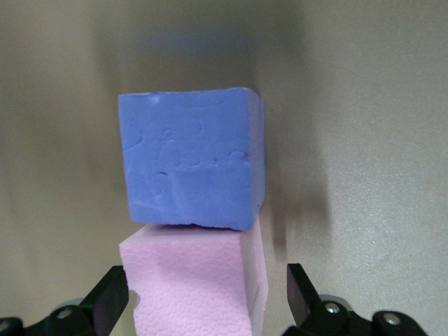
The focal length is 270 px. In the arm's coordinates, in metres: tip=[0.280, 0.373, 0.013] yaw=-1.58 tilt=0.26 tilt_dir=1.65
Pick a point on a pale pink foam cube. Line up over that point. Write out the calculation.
Pale pink foam cube: pixel (192, 284)
Going straight down, the gripper lands at: (207, 267)
Gap right in the image ≈ 0.006 m, after correcting for the viewing angle (in raw pixels, the point is left of the landing spot)
Gap up in the image ≈ 0.012 m, after correcting for the viewing angle (in raw pixels, the point is below the landing spot)
Image right, in the arm's axes = (cos(yaw), sin(yaw)) = (cos(-1.58), sin(-1.58)) = (-0.009, -1.000)
Image up, in the arm's axes = (-sin(yaw), cos(yaw)) = (1.000, -0.009)
Move = gap right × image right + gap up × image up = 0.006 × (-0.009, -1.000) + 0.012 × (1.000, -0.009) = (0.012, -0.006) m
New position = tip + move = (0.280, 0.373) + (0.012, -0.006) = (0.292, 0.367) m
Distance to move = √(0.012² + (-0.006)²) = 0.013 m
Lined up to begin with (within 0.02 m)? 0.013 < 0.02, so yes
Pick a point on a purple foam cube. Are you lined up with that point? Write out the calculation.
Purple foam cube: pixel (189, 164)
Going straight down, the gripper lands at: (207, 267)
Gap right in the image ≈ 0.005 m, after correcting for the viewing angle (in raw pixels, the point is left of the landing spot)
Gap up in the image ≈ 0.067 m
Image right, in the arm's axes = (cos(yaw), sin(yaw)) = (cos(-1.58), sin(-1.58)) = (-0.009, -1.000)
Image up, in the arm's axes = (-sin(yaw), cos(yaw)) = (1.000, -0.009)
Move = gap right × image right + gap up × image up = 0.005 × (-0.009, -1.000) + 0.067 × (1.000, -0.009) = (0.067, -0.006) m
New position = tip + move = (0.280, 0.373) + (0.067, -0.006) = (0.347, 0.367) m
Distance to move = √(0.067² + (-0.006)²) = 0.067 m
Lined up (within 0.02 m)? 0.067 ≥ 0.02, so no
